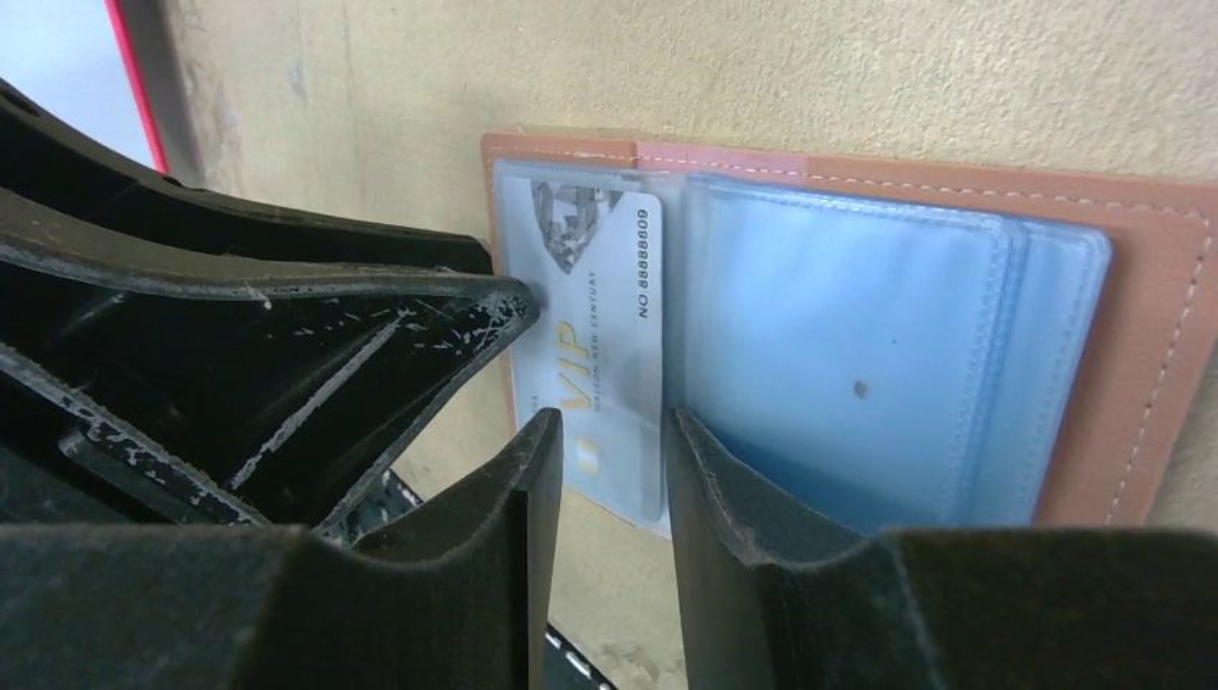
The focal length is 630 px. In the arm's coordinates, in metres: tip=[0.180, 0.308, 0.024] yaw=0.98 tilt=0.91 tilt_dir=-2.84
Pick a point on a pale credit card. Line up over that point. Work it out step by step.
Pale credit card: pixel (580, 230)
Going straight down, the gripper lands at: (638, 408)
Gap right in the picture ≈ -0.018 m
Gap up in the picture ≈ 0.041 m
Picture right, in the arm's axes = (cos(yaw), sin(yaw)) = (cos(0.98), sin(0.98)) = (0.557, 0.830)
Picture up, in the arm's axes = (-sin(yaw), cos(yaw)) = (-0.830, 0.557)
Move = gap right × picture right + gap up × picture up = -0.018 × (0.557, 0.830) + 0.041 × (-0.830, 0.557) = (-0.044, 0.008) m
New position = tip + move = (0.180, 0.308) + (-0.044, 0.008) = (0.136, 0.316) m
Distance to move = √((-0.044)² + 0.008²) = 0.045 m
Lined up already (within 0.02 m)? 0.045 ≥ 0.02, so no
